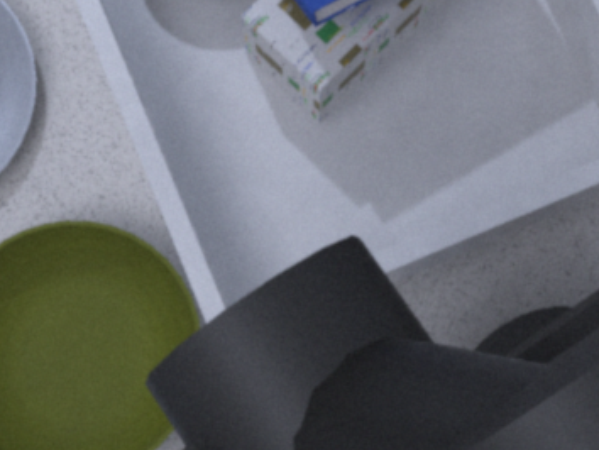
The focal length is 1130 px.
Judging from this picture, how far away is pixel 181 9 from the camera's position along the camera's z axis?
0.756 m

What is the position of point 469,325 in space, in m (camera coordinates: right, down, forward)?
(0.108, 0.064, 0.719)

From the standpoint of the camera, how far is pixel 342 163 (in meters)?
0.736

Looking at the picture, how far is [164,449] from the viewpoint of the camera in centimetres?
70.6

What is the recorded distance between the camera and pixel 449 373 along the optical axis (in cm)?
34.8

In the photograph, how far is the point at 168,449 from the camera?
0.706 meters

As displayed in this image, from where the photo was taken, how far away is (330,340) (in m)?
0.391

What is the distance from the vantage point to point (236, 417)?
0.392 metres

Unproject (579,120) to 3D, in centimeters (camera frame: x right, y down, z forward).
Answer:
(18.4, -6.8, 74.0)

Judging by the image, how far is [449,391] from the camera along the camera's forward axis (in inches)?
13.36

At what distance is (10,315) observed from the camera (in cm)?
71.3

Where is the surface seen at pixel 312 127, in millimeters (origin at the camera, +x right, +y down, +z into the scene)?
(8, -64, 740)
